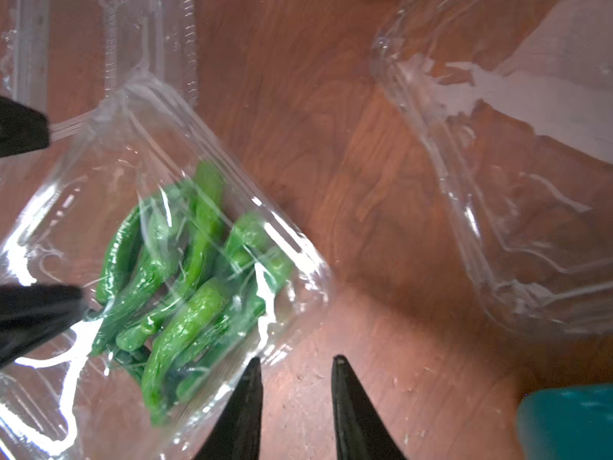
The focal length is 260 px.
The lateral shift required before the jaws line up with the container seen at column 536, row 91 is 0.114 metres right.
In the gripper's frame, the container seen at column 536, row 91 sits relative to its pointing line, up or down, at 0.087 metres up.
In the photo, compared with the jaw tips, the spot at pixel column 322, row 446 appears lower.
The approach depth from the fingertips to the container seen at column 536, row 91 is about 0.081 metres.
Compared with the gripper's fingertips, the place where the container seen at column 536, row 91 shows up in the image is higher.
